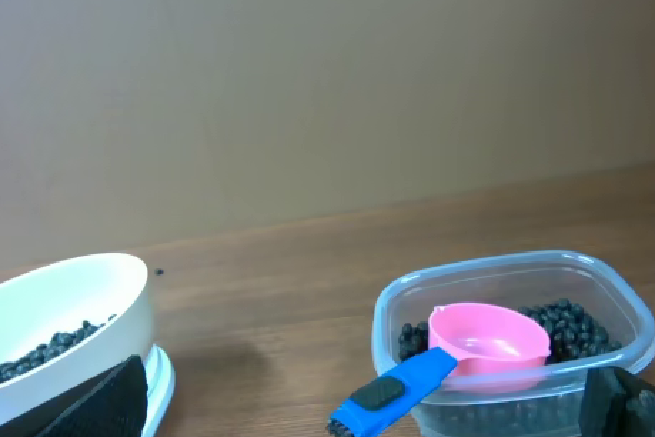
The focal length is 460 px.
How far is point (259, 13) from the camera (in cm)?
52.3
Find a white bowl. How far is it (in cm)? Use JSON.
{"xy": [89, 287], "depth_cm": 40.1}
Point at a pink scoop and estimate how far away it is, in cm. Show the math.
Location: (495, 340)
Opposite edges: (428, 339), (548, 339)
Size in pixels = 548 - 428 = 120 px
True size ~ 7.4 cm
Distance from the camera = focal length * true size / size in pixels = 460 * 7.4 / 120 = 28.4 cm
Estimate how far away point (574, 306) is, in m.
0.319
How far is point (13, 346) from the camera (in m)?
0.378
